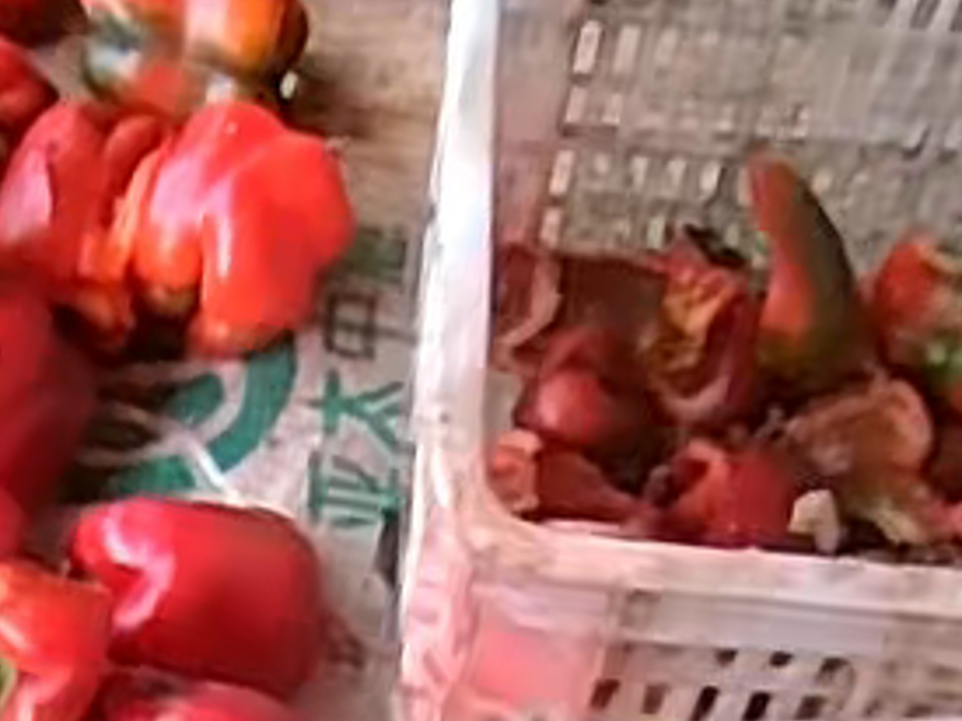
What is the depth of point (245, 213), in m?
0.936
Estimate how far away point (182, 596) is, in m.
0.825
